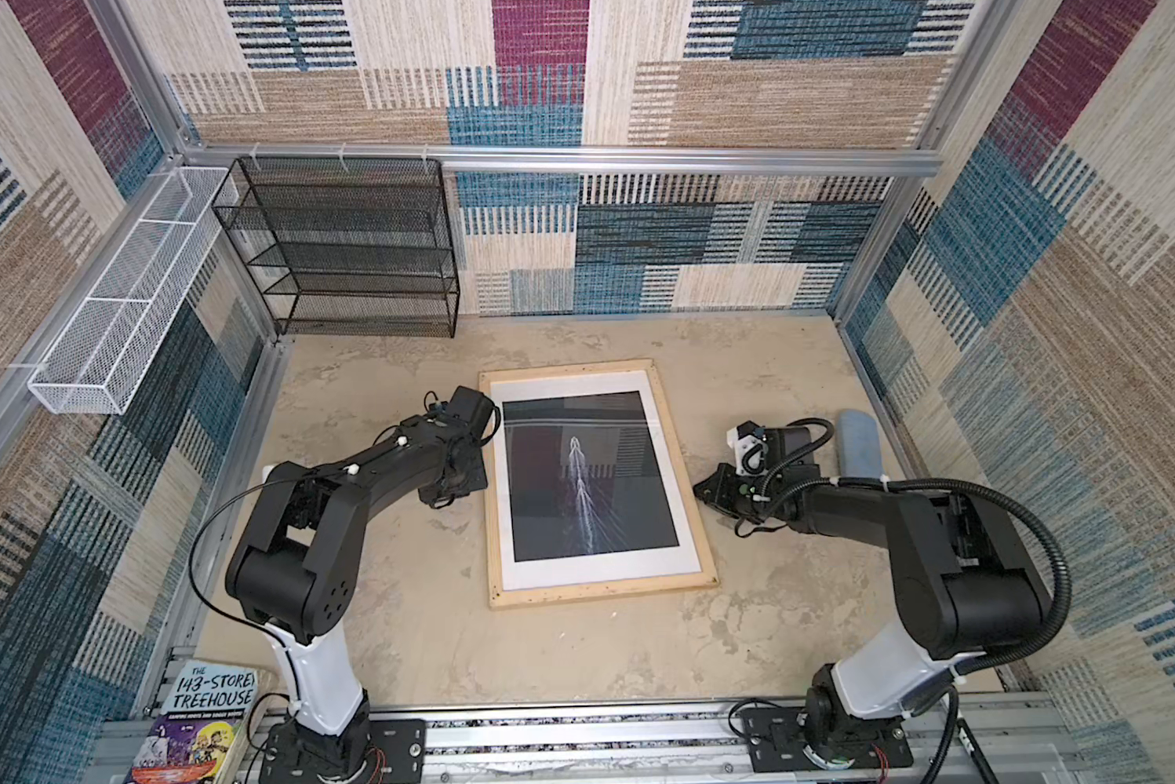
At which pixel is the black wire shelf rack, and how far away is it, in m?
(335, 246), 1.128 m
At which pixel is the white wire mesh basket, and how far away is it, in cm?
(101, 362), 71.5 cm
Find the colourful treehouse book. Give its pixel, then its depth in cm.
(205, 715), 75.9 cm
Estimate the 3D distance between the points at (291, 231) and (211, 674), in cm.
73.0
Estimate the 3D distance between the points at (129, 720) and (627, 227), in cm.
109.2
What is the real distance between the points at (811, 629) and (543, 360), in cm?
63.0
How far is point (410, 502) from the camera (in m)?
0.978
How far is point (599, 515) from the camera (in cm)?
94.2
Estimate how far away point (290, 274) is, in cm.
113.8
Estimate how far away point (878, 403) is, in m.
1.148
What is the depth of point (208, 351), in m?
1.043
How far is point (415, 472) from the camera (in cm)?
64.2
